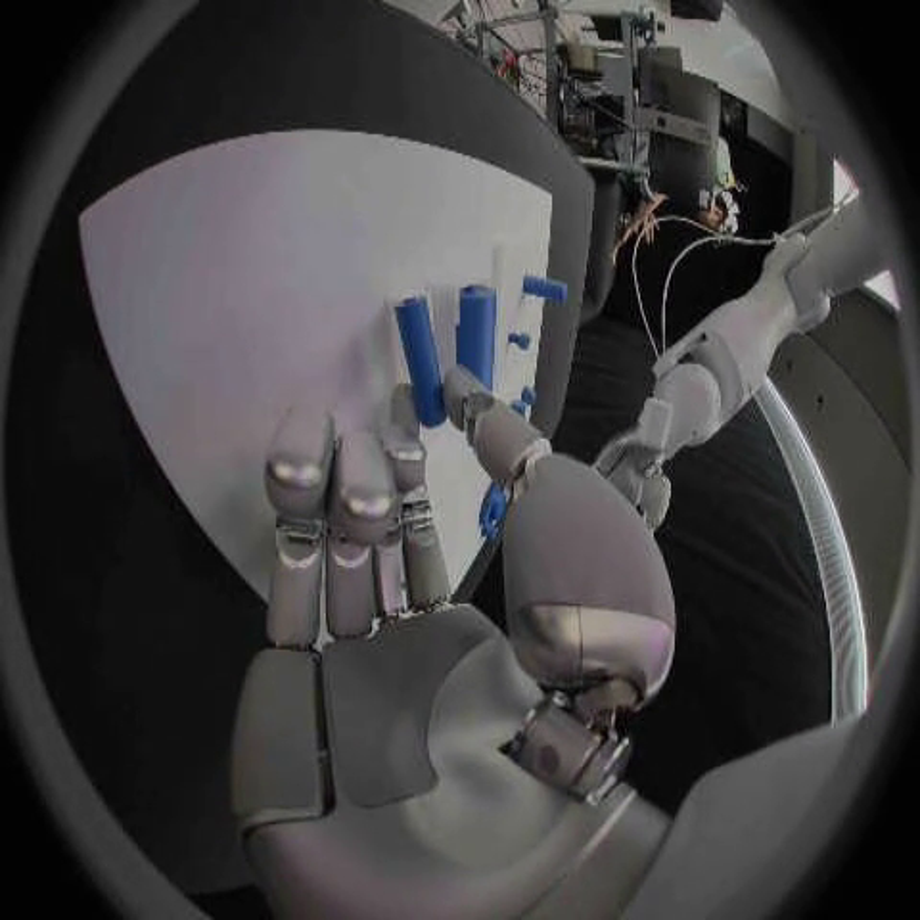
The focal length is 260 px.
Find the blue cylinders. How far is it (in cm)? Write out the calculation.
Location: (474, 332)
Endpoints: (456, 336), (495, 337)
Size in the image = √((495 − 456)² + (337 − 336)²) = 39 px
Real size ≈ 2.3 cm
Depth = focal length × real size ÷ size in the image = 260 × 2.3 ÷ 39 = 15.3 cm
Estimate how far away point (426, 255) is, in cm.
12.6
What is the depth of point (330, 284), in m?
0.09
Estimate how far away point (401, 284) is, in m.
0.12
